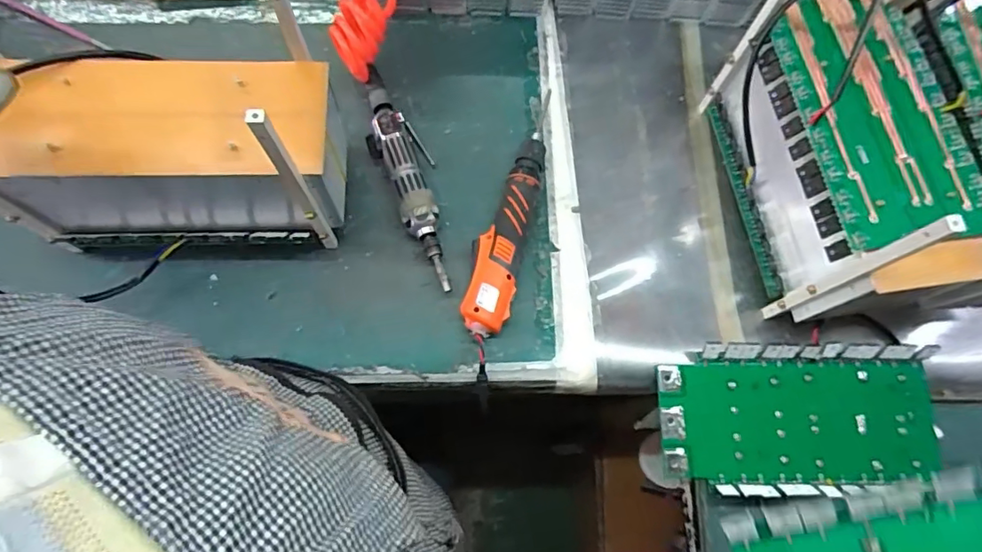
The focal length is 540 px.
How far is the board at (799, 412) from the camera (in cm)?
56.2
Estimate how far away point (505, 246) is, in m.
0.584
